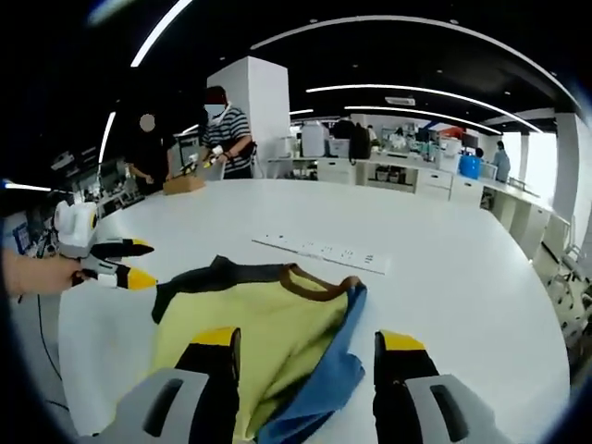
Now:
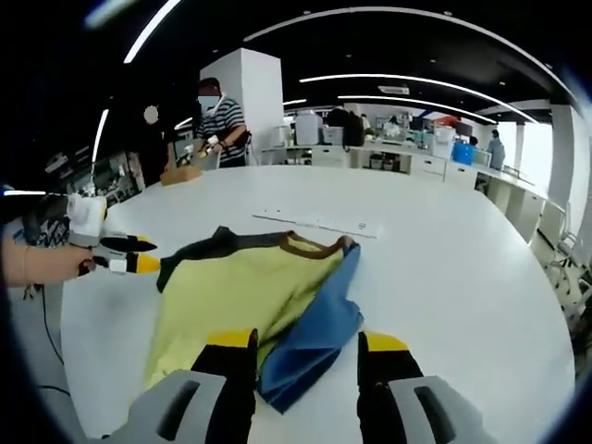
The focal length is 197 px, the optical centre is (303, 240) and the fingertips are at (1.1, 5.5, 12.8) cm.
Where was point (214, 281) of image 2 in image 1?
[209, 318]
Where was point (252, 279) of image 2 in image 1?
[250, 323]
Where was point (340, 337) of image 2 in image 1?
[340, 398]
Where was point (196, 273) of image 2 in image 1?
[192, 307]
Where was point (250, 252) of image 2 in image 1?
[248, 286]
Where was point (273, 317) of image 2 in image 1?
[272, 375]
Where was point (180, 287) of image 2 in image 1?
[176, 323]
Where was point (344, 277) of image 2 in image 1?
[348, 327]
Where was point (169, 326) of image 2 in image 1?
[165, 361]
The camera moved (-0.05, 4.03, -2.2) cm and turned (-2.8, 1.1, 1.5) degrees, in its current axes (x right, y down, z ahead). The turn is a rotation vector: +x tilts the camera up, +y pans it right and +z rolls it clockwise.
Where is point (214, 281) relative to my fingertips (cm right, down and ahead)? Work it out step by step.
In image 1: (209, 318)
Lens distortion: too large to triangulate
Depth ≈ 24.6 cm
Right of the camera ≈ -12.3 cm
Down from the camera ≈ 5.7 cm
From the fingertips = (right, down, depth) - fingertips = (-12.3, 5.7, 24.6) - (1.1, 5.5, 12.8) = (-13.4, 0.2, 11.8) cm
Between the fingers? no
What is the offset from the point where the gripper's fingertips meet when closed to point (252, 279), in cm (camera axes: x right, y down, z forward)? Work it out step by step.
In image 1: (250, 323)
Lens distortion: too large to triangulate
Depth ≈ 24.9 cm
Right of the camera ≈ -6.8 cm
Down from the camera ≈ 5.2 cm
From the fingertips = (right, down, depth) - fingertips = (-6.8, 5.2, 24.9) - (1.1, 5.5, 12.8) = (-7.9, -0.3, 12.1) cm
Between the fingers? no
